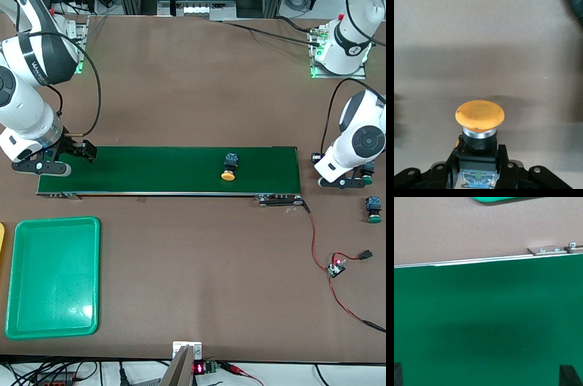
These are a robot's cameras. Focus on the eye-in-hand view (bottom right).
In terms of depth, which comes first from the camera: the spot at <559, 201> or the spot at <579, 294>? the spot at <579, 294>
Estimate the camera's range to the plain dark-green belt near <485, 329>. 28.6 cm
From where this photo was taken, how far away is the spot at <535, 229>? 32.4 cm
What's the range from the camera to the spot at <537, 284>? 27.0 cm
Distance to the spot at <545, 209> exceeds distance to the spot at <514, 289> by how much? 4.4 cm
